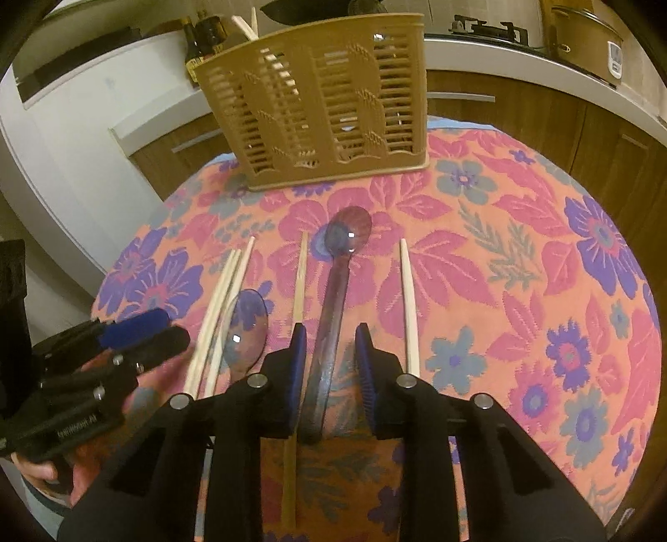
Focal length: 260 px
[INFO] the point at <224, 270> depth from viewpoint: 190 mm
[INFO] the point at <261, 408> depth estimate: 68 mm
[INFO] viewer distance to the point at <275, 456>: 109 mm
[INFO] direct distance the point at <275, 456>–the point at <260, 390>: 71 mm
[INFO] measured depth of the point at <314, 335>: 147 mm
